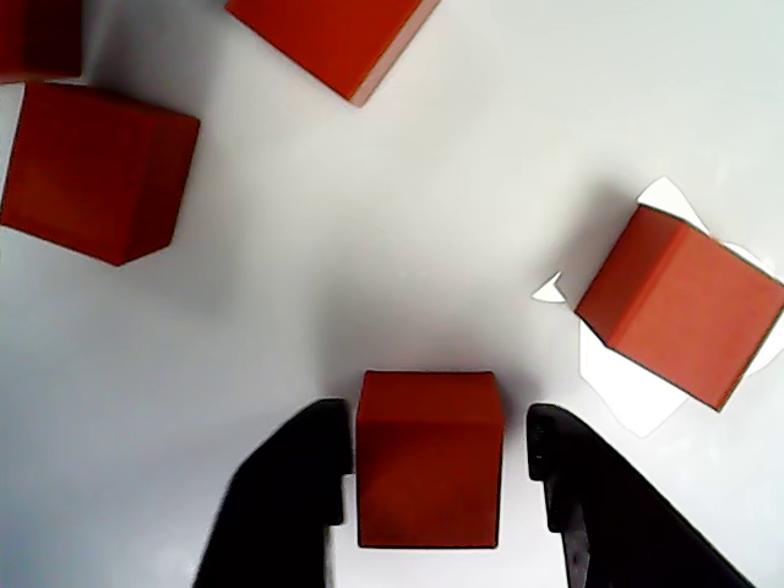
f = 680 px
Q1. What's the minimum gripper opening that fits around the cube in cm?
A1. 2.0 centimetres

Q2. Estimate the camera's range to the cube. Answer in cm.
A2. 9.2 centimetres

